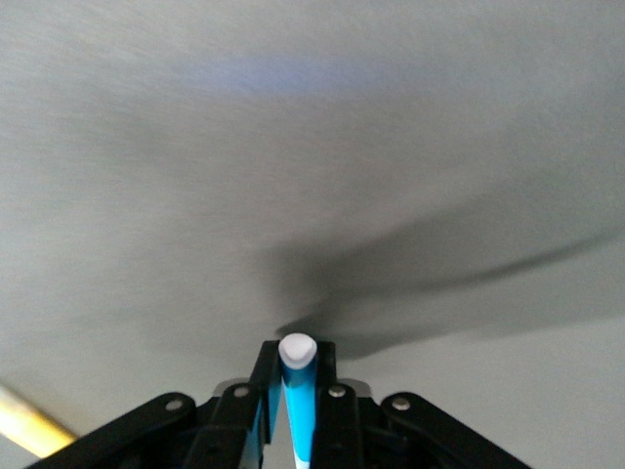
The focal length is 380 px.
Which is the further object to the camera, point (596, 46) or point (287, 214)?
point (287, 214)

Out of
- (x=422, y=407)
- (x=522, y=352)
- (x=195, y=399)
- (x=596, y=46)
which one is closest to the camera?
(x=596, y=46)

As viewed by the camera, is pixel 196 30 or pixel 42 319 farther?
pixel 42 319

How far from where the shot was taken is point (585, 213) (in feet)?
0.370

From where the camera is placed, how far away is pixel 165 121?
0.106 meters

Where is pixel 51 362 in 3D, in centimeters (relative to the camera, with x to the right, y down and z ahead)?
(-13.2, 6.3, 18.7)

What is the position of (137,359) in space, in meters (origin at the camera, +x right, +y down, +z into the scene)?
(-0.085, 0.059, 0.179)

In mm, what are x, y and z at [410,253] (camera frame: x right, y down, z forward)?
(32, 6, 127)

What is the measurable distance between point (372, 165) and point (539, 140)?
0.045 meters

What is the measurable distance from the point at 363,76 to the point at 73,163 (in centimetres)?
9.1

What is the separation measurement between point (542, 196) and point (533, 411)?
12.5cm

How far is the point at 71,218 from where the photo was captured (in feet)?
0.426

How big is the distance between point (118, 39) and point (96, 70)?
11 millimetres

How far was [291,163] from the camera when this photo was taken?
0.363 ft

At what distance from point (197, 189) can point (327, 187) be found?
4.1 cm

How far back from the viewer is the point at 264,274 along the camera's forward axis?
13.9 cm

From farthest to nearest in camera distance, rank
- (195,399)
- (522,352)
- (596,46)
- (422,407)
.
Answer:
(195,399) > (522,352) > (422,407) > (596,46)

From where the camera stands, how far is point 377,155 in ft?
0.351

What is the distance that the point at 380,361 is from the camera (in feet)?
0.540

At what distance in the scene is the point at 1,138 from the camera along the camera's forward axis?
11.3 cm

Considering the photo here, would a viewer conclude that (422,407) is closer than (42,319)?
Yes

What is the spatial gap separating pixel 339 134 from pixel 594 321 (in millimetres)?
120

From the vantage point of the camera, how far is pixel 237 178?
0.115 m
